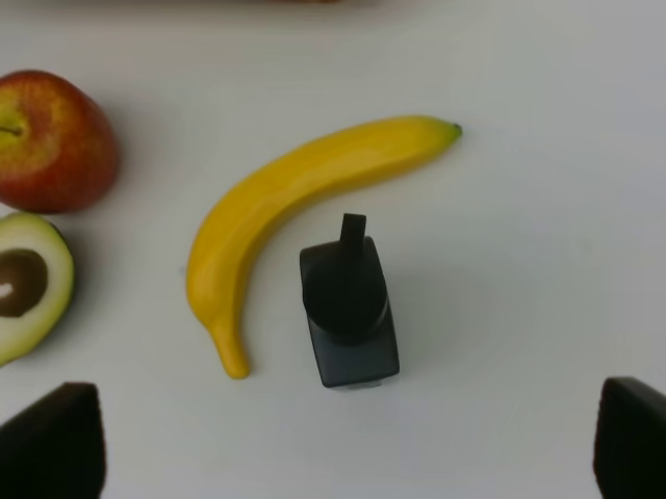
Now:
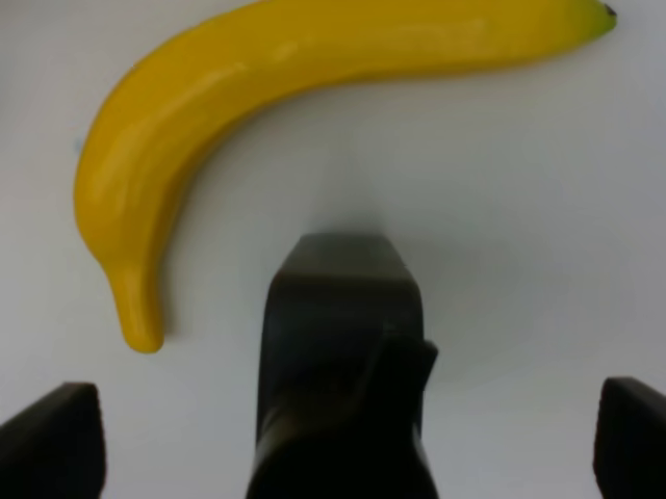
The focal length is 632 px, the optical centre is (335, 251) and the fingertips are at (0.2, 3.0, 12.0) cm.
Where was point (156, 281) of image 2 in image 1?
[239, 331]
